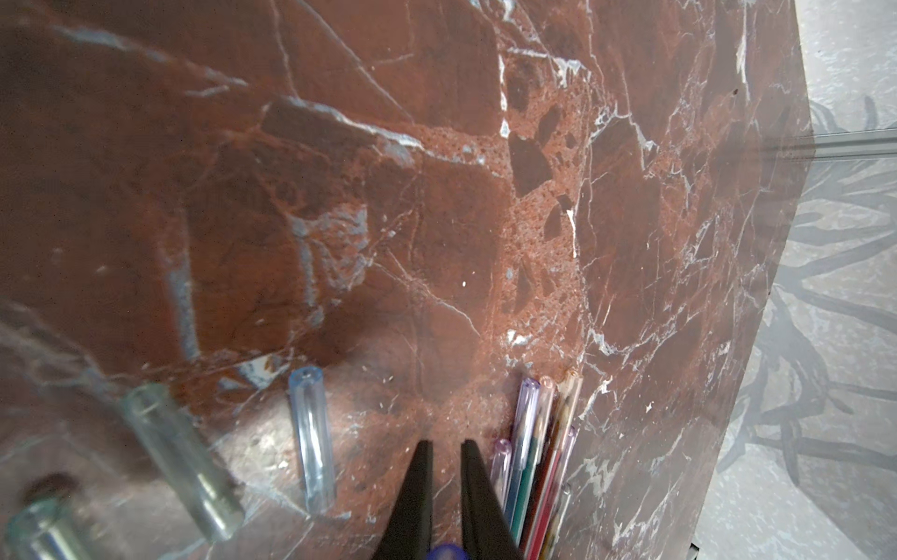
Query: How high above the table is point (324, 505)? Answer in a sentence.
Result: It's 0.0cm up.
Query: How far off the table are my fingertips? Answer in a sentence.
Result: I'd estimate 3.5cm.
